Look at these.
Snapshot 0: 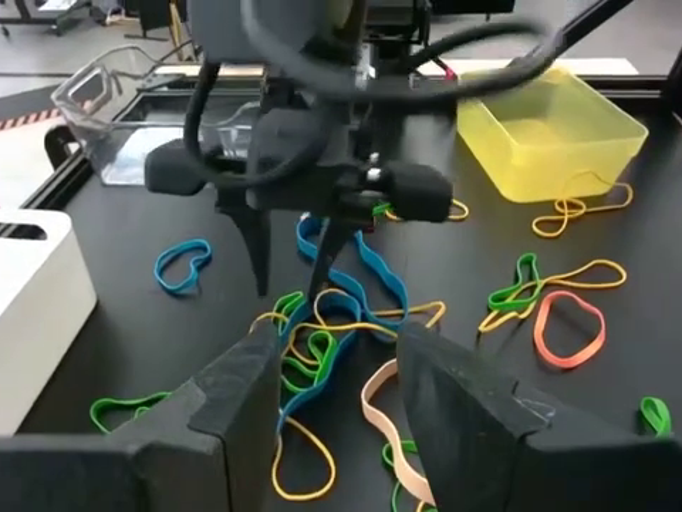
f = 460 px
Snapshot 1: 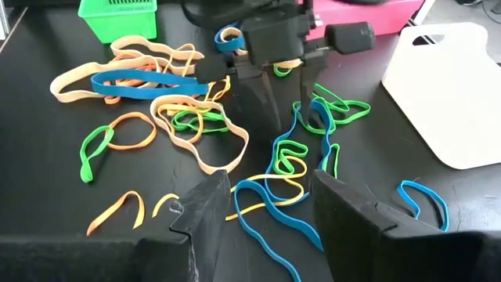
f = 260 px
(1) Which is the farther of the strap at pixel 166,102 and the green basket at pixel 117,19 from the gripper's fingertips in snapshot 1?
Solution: The green basket.
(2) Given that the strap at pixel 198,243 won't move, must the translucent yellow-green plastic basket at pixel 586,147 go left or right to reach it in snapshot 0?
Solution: Left.
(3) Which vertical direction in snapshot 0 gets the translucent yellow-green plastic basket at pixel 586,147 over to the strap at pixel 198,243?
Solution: Down.
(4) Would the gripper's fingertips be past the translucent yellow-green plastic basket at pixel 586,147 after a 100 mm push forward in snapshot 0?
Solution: No.
